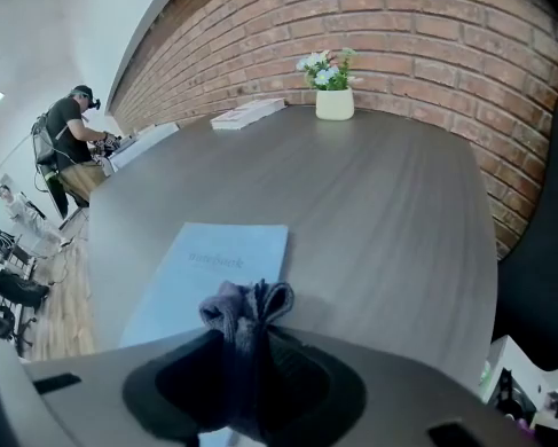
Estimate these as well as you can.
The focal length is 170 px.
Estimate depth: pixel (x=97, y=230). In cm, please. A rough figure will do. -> 29
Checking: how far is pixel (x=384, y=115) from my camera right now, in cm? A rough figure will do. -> 45
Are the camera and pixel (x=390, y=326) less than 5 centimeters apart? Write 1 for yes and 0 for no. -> 0
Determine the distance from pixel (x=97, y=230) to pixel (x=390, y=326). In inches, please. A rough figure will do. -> 22
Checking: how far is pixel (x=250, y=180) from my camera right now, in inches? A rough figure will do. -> 11
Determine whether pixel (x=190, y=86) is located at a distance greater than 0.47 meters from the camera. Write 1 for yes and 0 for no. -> 1
